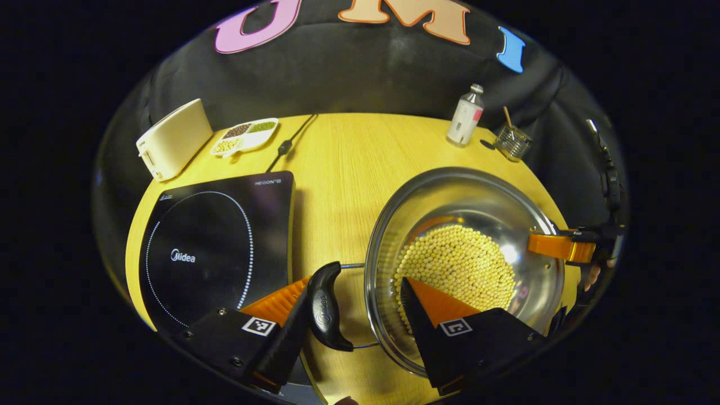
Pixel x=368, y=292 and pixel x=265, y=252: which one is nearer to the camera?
pixel x=368, y=292

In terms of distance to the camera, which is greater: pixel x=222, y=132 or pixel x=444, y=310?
pixel x=222, y=132

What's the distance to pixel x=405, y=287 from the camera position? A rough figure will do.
126 mm

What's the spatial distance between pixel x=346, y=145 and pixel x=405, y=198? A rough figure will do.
213 mm

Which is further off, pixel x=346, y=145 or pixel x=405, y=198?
pixel x=346, y=145

